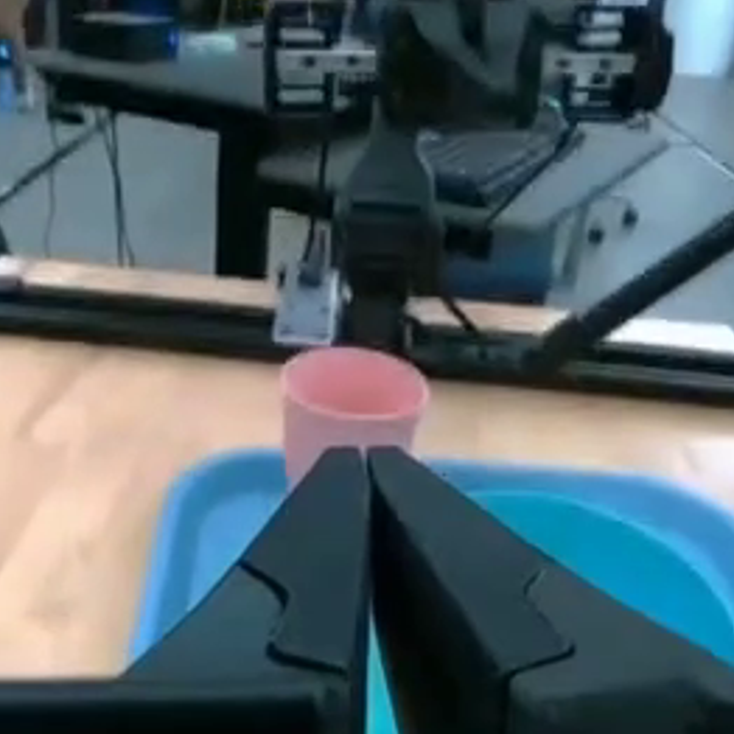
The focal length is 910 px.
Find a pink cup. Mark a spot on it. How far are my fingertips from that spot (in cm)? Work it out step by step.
Where the fingertips would meet: pixel (355, 477), depth ≈ 11.0 cm
Pink cup: pixel (354, 390), depth ≈ 53.7 cm
Forward = object depth - fingertip depth = 53.7 - 11.0 = 42.7 cm
Right of the fingertips ≈ 3.9 cm
Down from the fingertips ≈ 2.3 cm
Total distance = sqrt(forward^2 + right^2 + down^2) = sqrt(42.7^2 + 3.9^2 + 2.3^2) = 42.9 cm
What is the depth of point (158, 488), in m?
0.606
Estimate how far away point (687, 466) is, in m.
0.680
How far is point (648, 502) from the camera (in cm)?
59.7
